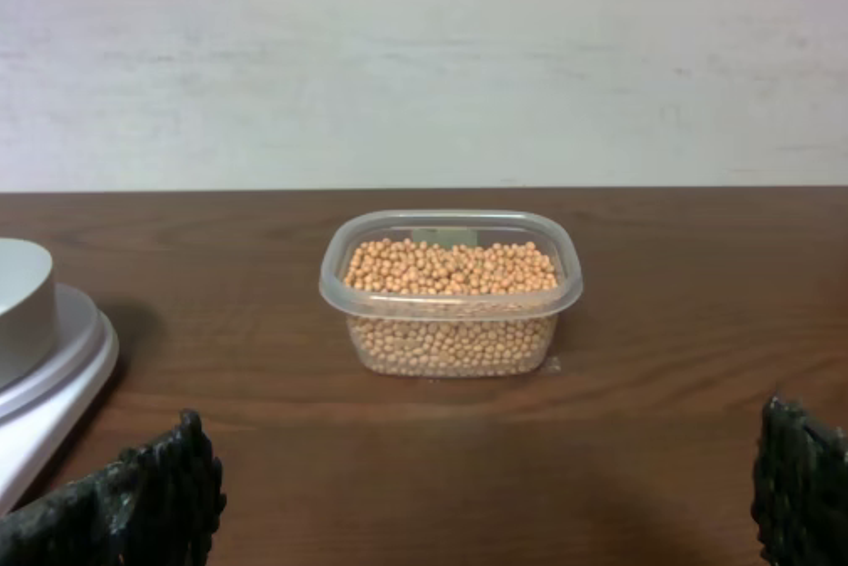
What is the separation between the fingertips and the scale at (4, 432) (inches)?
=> approximately 12.1 inches
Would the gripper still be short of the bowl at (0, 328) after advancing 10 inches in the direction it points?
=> no
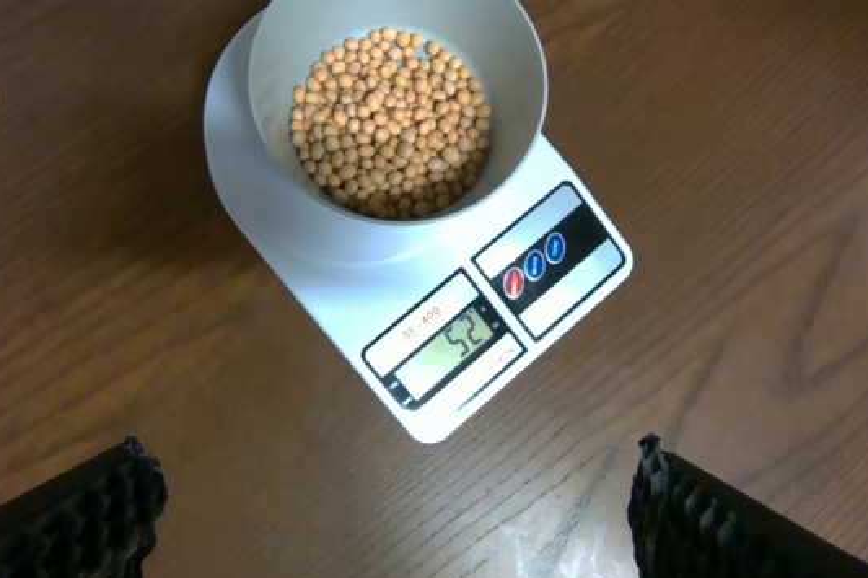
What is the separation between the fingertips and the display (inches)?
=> approximately 6.9 inches
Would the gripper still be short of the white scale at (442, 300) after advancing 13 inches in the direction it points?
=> no
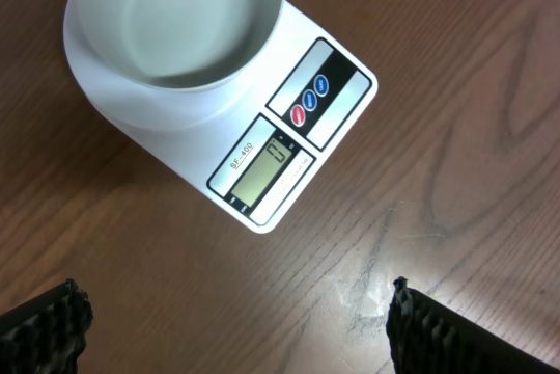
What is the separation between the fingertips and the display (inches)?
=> approximately 6.7 inches
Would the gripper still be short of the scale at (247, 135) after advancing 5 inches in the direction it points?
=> yes
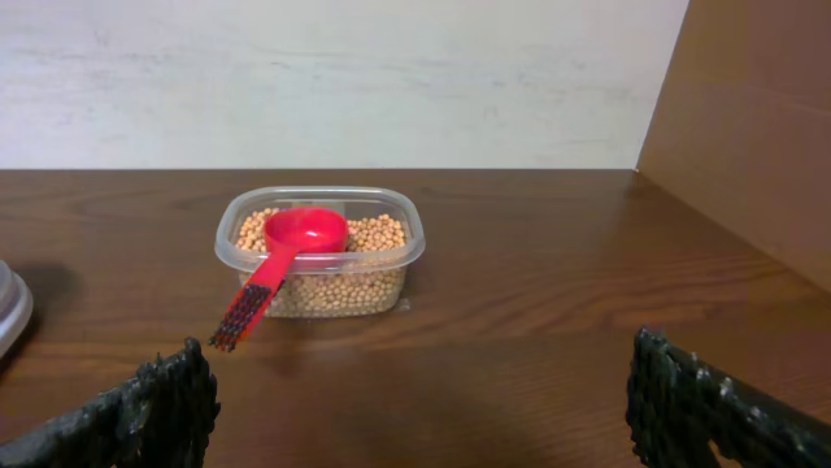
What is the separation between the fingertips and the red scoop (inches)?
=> approximately 10.5 inches
